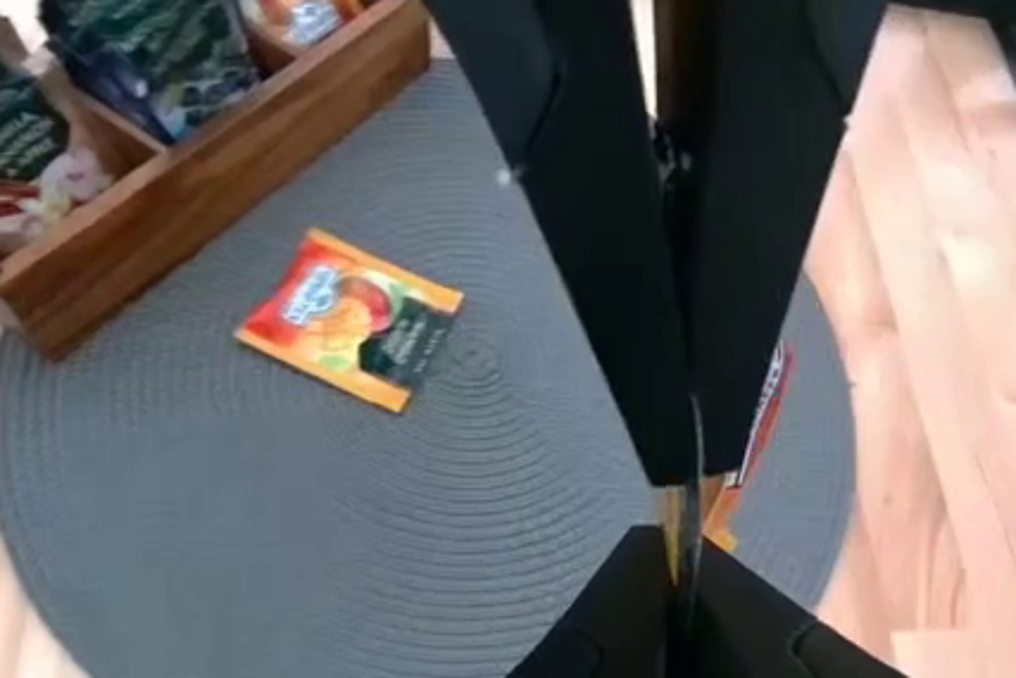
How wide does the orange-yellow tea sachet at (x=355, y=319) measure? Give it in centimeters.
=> 7.2
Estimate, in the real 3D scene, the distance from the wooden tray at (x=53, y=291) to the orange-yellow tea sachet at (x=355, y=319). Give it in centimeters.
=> 11.0
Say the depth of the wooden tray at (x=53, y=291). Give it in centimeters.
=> 28.3
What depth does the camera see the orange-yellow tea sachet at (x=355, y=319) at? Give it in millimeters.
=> 336
